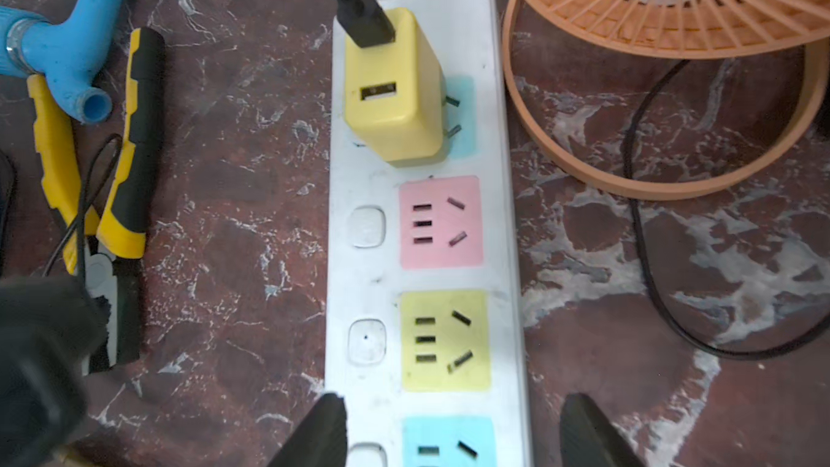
(1) is the robot hand on the right or left of the blue tap near [13, 42] in this shot?
Solution: right
(2) which way do i move the gripper sideways to line up with the yellow plug near [394, 113]?
Solution: left
(3) in the photo, does the yellow plug near [394, 113] have to go down or up to get to the blue tap near [13, 42]?
Solution: up
(4) The yellow plug near [394, 113] is where the blue tap near [13, 42] needs to go. Does it have to move closer to the camera or farther from the camera?
Solution: closer
